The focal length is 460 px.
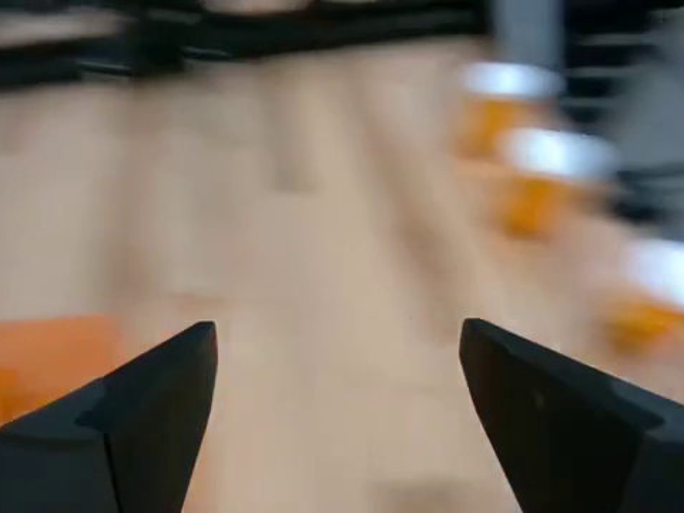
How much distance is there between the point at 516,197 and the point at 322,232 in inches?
5.65

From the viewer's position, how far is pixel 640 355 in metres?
0.297

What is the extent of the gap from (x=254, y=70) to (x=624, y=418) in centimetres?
50.8

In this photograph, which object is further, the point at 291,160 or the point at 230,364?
the point at 291,160

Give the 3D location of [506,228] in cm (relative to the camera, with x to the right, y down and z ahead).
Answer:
(12.3, -2.1, 36.1)

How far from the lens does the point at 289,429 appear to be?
262mm

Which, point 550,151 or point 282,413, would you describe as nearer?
point 282,413

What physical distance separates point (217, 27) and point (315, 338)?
1.237ft

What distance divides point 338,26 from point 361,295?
354mm

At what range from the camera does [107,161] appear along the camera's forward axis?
0.404m

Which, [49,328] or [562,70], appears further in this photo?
[562,70]

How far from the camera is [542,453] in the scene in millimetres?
79

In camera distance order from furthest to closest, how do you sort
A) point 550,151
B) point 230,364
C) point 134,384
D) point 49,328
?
point 550,151 > point 230,364 > point 49,328 > point 134,384

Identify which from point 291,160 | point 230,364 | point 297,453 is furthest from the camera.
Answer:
point 291,160

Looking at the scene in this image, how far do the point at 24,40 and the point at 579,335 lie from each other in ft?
2.085

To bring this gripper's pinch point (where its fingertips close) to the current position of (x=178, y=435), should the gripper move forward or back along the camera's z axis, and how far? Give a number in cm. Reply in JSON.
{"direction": "back", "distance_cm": 3.0}

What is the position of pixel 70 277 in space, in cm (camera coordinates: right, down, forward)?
(-20.1, 1.5, 32.3)

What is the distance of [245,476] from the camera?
0.245 m

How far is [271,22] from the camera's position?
1.706 feet

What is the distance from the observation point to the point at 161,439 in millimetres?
73

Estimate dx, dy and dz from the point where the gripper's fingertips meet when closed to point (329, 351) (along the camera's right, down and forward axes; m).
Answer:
(-0.009, 0.040, 0.183)

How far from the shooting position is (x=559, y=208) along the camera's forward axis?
33.7cm

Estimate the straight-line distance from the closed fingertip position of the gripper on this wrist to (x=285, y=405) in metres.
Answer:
0.178

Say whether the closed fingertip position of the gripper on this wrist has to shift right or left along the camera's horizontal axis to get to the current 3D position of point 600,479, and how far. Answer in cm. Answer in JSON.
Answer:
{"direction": "right", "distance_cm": 3.5}

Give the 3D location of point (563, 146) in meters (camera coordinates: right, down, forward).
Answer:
(0.147, -0.074, 0.322)

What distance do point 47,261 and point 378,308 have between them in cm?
25.0

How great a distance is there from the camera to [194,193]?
14.97 inches
